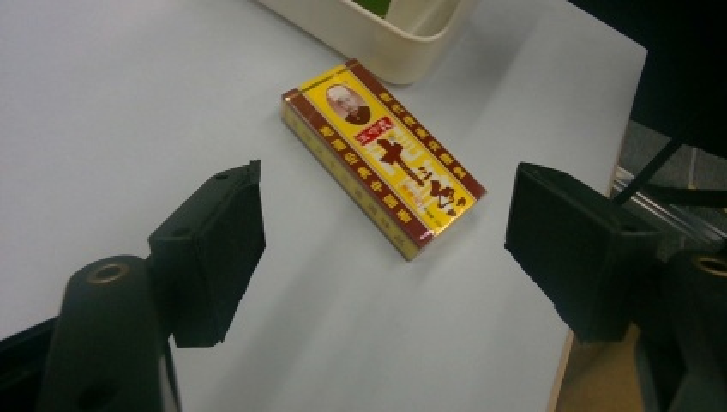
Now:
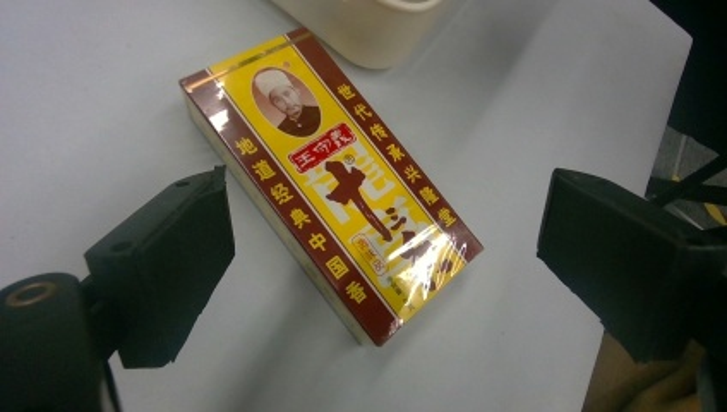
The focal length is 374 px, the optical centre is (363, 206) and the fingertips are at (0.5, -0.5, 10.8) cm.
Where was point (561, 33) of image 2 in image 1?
[538, 53]
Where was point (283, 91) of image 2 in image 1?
[346, 98]
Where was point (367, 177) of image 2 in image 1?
[404, 148]
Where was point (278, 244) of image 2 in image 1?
[346, 198]
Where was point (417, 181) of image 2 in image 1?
[437, 150]
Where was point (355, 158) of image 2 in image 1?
[396, 137]
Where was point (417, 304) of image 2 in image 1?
[444, 224]
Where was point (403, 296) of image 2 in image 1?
[435, 219]
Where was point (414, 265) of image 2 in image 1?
[440, 200]
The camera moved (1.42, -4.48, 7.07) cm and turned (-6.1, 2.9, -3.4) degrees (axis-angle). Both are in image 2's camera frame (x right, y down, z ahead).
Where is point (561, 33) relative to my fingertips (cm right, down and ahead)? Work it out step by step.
Match in image 1: (538, 53)
Lens distortion: small
Without the rotation = (538, 53) rotated by (6.1, -2.9, 3.4) degrees = (533, 19)
Shift in x = 533 − 561 = -28 px
Pixels from centre = 533 − 363 = 170 px
Depth = (focal length × move right − pixels from centre × move ahead) ÷ shift = (374 × 1.42 − 170 × 7.07) ÷ (-28) = (531.08 − 1201.9) ÷ (-28) = -670.82 ÷ (-28) = 24.0 cm
Right of the camera ≈ 12.9 cm
Down from the camera ≈ -11.2 cm
Offset = (right, down, depth) − fingertips = (12.9, -11.2, 24.0) − (0.5, -0.5, 10.8) = (12.4, -10.7, 13.2) cm
Between the fingers? no
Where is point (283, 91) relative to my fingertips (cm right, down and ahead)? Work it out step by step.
Match in image 1: (346, 98)
Lens distortion: small
Without the rotation = (346, 98) rotated by (6.1, -2.9, 3.4) degrees = (334, 51)
Shift in x = 334 − 283 = 51 px
Pixels from centre = 334 − 363 = -29 px
Depth = (focal length × move right − pixels from centre × move ahead) ÷ shift = (374 × 1.42 − (-29) × 7.07) ÷ 51 = (531.08 − (-205.03)) ÷ 51 = 736.11 ÷ 51 = 14.4 cm
Right of the camera = (x − centre x) × depth ÷ focal length = (283 − 363) × 14.4 ÷ 374 = -3.1 cm
Down from the camera = (y − centre y) × depth ÷ focal length = (91 − 206) × 14.4 ÷ 374 = -4.4 cm
Offset = (right, down, depth) − fingertips = (-3.1, -4.4, 14.4) − (0.5, -0.5, 10.8) = (-3.6, -3.9, 3.6) cm
Between the fingers? no
